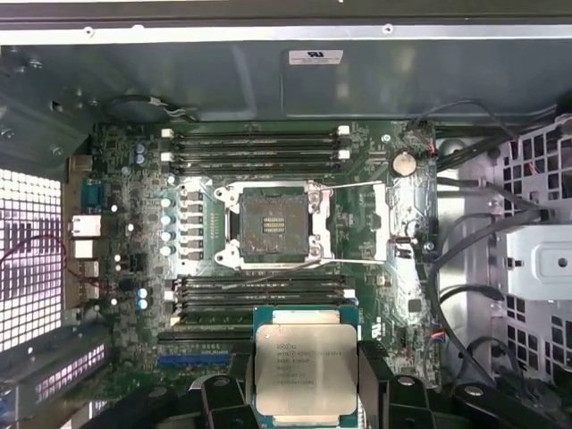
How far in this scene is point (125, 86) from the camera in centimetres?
24.0

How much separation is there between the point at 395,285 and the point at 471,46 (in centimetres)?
19.8

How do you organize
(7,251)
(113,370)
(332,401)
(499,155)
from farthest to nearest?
(499,155) → (113,370) → (7,251) → (332,401)

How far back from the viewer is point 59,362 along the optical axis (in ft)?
0.78

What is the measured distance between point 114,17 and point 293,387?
182mm

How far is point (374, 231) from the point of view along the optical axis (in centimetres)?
31.1

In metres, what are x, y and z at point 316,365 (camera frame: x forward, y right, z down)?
(0.144, 0.013, 0.060)

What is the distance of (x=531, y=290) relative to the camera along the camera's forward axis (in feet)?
0.74

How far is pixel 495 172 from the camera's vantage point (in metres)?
0.33

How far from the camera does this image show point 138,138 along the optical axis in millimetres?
312

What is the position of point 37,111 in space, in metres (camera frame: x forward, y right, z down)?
(0.210, -0.149, -0.065)

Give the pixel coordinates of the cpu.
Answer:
(306,370)

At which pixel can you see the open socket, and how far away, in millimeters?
(278, 224), 306 millimeters

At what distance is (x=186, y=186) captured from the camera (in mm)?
311

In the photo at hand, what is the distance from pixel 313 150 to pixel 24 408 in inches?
10.47

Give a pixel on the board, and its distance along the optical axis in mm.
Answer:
(362, 201), 310 mm

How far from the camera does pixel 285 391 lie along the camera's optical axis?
0.14 metres

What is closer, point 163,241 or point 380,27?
point 380,27

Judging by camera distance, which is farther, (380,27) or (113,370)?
(113,370)

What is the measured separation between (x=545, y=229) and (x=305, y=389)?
0.19 metres
